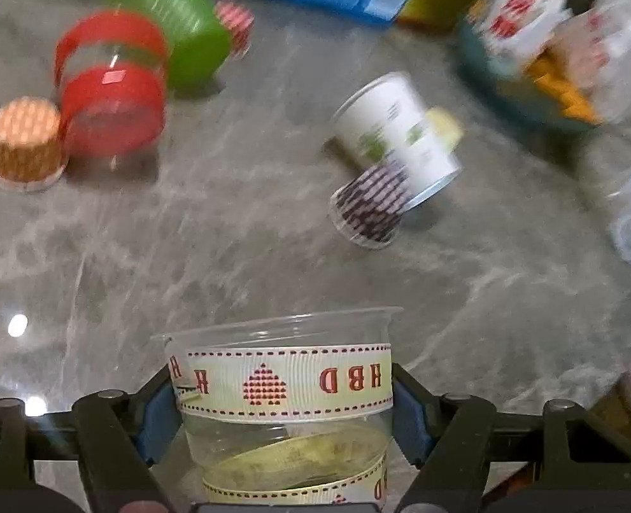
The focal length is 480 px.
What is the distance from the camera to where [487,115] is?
20.53 inches

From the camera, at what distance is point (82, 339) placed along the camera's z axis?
182mm

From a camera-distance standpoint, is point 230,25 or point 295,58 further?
point 295,58

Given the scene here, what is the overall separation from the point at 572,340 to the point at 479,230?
0.122m

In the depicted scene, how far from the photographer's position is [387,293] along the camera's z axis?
279 mm

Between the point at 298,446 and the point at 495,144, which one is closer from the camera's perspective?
the point at 298,446

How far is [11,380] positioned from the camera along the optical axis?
0.157 metres

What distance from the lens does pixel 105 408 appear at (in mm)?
93

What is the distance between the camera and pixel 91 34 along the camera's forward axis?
0.205 meters

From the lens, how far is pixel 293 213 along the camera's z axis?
0.282 m

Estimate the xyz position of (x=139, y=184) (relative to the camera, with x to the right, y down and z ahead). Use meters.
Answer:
(-0.094, -0.039, 0.241)

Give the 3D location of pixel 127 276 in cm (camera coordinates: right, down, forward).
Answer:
(-8.7, 0.9, 20.8)

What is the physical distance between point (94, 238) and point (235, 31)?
20.9cm

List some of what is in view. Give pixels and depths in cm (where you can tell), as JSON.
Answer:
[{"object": "green cup", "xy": [175, 17], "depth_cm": 26.1}, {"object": "marble table", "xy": [219, 246], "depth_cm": 24.3}, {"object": "red-banded clear jar", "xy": [111, 87]}, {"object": "white paper cup", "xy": [395, 138], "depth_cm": 29.5}, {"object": "clear plastic cup", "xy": [283, 386]}]

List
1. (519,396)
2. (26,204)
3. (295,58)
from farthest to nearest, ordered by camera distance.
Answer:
(295,58)
(519,396)
(26,204)

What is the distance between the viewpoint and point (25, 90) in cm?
24.0

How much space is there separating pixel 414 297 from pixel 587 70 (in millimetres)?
423

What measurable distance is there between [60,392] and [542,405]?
0.949 feet
